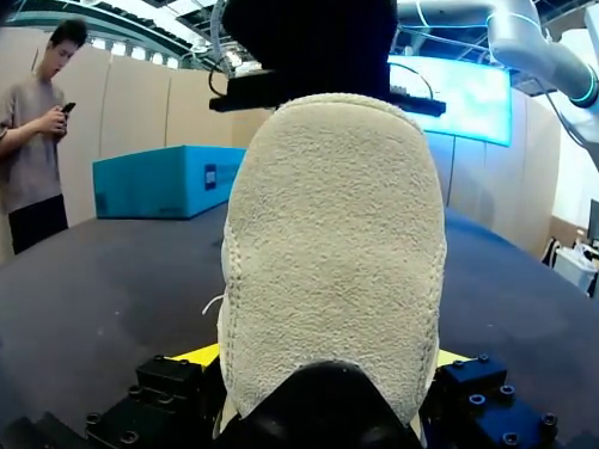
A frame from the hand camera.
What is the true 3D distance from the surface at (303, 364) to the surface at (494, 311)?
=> 8.2 inches
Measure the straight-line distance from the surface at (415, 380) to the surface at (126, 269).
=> 11.8 inches
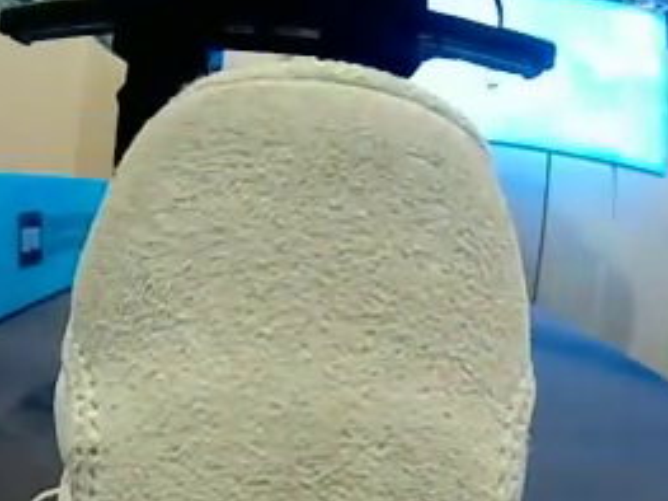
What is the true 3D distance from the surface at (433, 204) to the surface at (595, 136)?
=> 80.0 inches
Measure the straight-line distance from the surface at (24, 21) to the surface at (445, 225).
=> 4.6 inches
